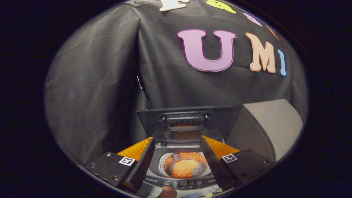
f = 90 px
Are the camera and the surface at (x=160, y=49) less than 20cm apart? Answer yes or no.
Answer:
no
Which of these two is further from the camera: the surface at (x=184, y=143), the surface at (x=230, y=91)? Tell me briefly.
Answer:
The surface at (x=230, y=91), I'd say.
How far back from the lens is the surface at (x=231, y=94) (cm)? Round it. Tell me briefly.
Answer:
I'd say 50cm.
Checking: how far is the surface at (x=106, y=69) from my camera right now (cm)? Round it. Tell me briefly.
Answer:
The camera is 21cm from the surface at (x=106, y=69).
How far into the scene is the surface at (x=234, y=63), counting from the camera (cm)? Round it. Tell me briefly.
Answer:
Depth: 38cm.
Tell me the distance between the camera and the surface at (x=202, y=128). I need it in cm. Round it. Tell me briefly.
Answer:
Depth: 33cm.
